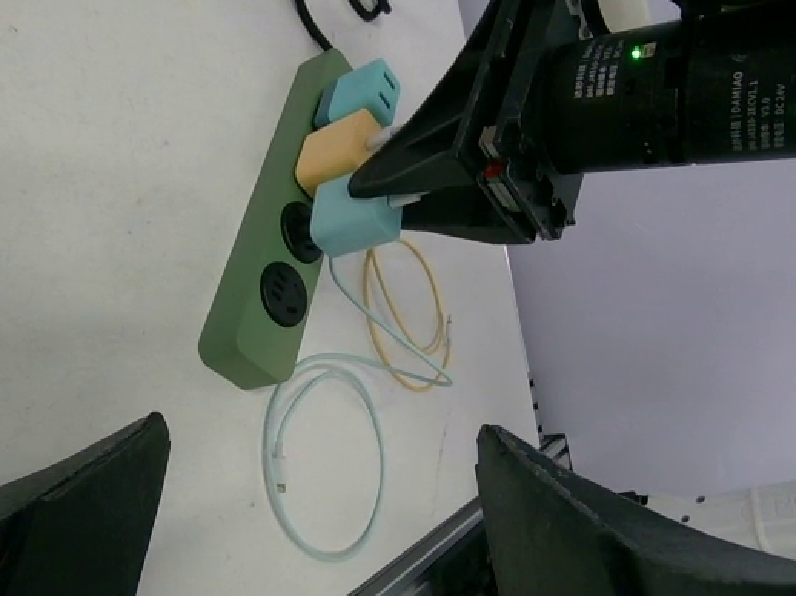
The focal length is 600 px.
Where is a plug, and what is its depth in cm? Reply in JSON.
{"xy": [355, 221], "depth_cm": 31.5}
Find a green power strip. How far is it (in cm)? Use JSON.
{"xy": [258, 306], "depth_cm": 31.9}
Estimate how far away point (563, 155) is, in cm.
26.4
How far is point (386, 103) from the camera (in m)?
0.361
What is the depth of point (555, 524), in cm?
9.3
